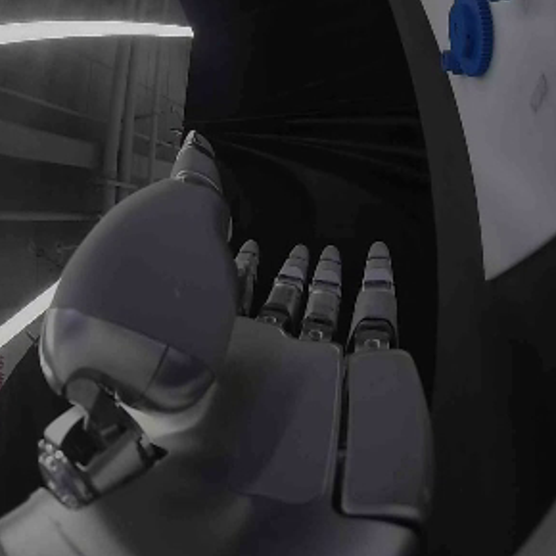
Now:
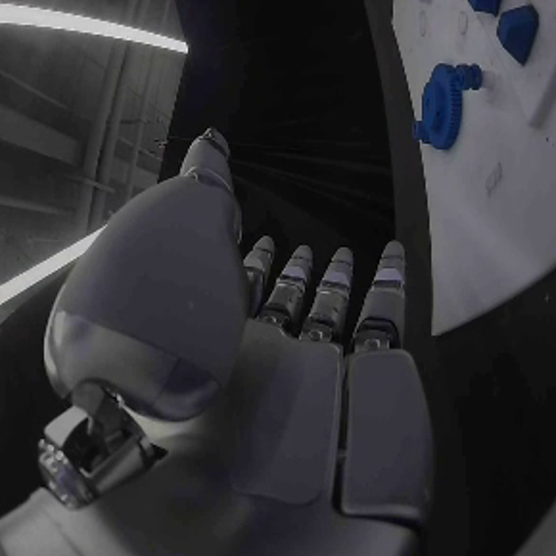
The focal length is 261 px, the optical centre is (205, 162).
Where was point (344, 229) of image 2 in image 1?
[375, 188]
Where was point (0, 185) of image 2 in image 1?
[24, 202]
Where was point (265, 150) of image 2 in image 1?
[283, 120]
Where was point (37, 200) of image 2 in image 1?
[61, 210]
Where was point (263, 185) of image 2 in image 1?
[285, 155]
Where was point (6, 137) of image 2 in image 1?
[24, 154]
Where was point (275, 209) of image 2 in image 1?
[299, 178]
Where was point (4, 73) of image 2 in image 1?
[14, 93]
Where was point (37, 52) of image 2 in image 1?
[44, 66]
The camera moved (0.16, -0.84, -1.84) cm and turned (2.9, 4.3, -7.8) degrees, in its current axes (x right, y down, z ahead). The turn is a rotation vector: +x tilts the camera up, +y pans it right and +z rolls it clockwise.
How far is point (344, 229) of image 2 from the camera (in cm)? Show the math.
In image 1: (375, 188)
Lens distortion: too large to triangulate
Estimated depth ≈ 97.6 cm
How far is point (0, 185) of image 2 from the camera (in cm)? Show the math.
In image 1: (24, 202)
Lens distortion: too large to triangulate
Estimated depth ≈ 162.6 cm
